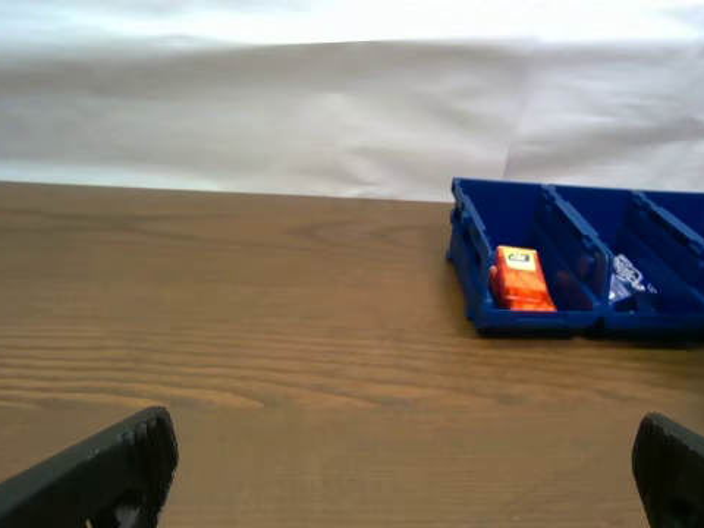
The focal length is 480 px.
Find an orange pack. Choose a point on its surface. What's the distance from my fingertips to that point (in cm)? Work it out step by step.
Where the fingertips would meet: at (395, 441), depth ≈ 9.6 cm
Orange pack: at (517, 279), depth ≈ 39.6 cm
Ahead = object depth − fingertip depth = 39.6 − 9.6 = 30.0 cm
Right of the fingertips ≈ 10.2 cm
Down from the fingertips ≈ -2.4 cm
Straight-line distance = √(ahead² + right² + down²) = √(30.0² + 10.2² + (-2.4)²) = 31.8 cm
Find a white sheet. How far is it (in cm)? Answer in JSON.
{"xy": [343, 97], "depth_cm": 55.4}
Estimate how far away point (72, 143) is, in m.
0.566
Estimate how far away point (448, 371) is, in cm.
35.9
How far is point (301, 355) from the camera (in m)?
0.360
